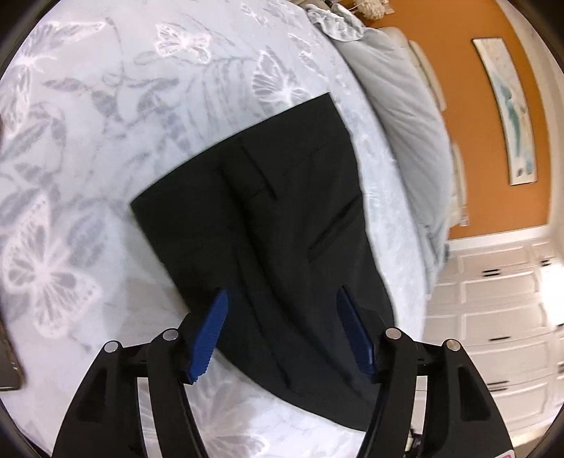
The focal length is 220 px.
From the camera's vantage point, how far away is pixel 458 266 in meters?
1.85

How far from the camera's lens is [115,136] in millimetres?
99

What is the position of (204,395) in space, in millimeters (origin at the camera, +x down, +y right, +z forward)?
(117, -58, 123)

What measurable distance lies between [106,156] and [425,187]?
1027 millimetres

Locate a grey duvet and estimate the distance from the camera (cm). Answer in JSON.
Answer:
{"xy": [405, 116], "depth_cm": 62.9}

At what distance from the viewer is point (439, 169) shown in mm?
713

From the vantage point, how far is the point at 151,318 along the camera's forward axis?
11.0 centimetres

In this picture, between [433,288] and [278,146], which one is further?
[433,288]

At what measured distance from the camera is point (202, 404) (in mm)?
119

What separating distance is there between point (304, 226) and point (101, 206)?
170mm

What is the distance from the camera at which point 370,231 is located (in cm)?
41.1

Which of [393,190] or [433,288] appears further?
[433,288]

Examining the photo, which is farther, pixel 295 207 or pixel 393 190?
pixel 393 190

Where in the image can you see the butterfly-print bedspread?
[88,141]

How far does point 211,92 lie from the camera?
0.512 feet

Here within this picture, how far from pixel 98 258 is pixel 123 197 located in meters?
0.04

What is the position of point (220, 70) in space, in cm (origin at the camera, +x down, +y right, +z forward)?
(-16.6, -6.2, 16.4)

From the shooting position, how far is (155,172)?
4.79 inches
